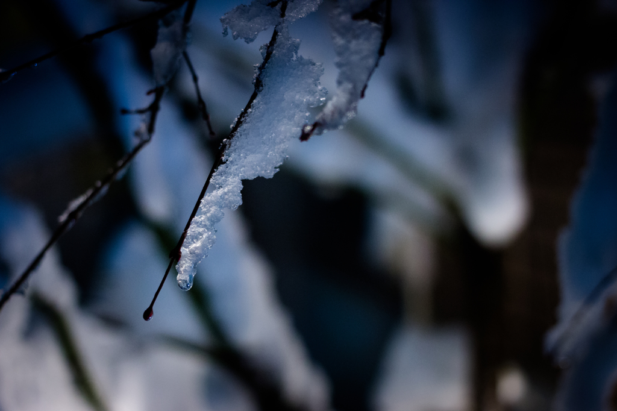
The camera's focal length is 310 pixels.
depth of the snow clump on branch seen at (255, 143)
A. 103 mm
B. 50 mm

A.

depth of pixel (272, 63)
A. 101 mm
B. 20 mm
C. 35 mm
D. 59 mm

A.

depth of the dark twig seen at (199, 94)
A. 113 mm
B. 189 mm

A.

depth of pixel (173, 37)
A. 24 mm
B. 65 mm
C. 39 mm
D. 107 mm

D.

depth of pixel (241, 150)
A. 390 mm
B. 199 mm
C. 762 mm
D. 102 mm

D.

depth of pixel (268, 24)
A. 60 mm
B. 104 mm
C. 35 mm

B.

